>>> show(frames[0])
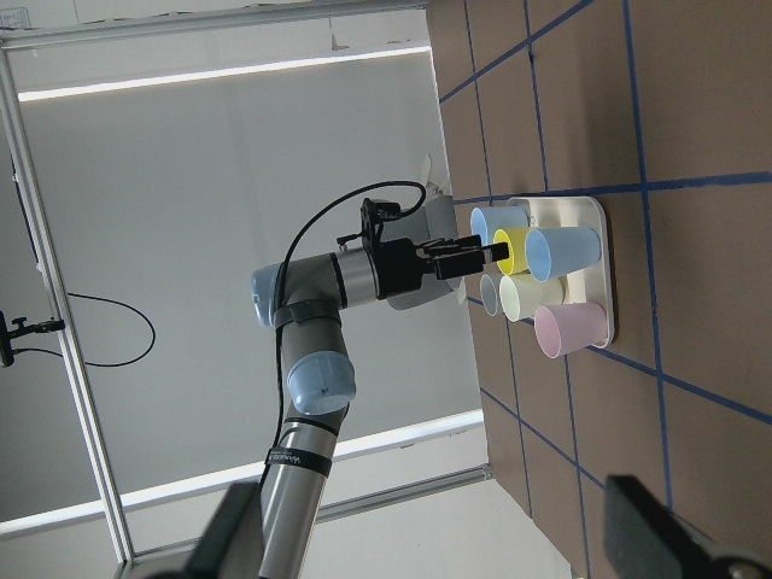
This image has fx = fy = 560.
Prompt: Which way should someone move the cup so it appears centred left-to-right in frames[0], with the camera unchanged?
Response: left

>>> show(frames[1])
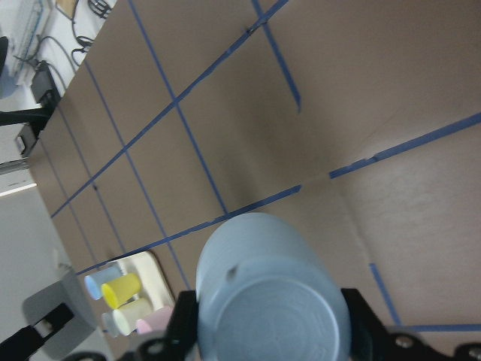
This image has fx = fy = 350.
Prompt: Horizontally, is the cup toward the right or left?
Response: left

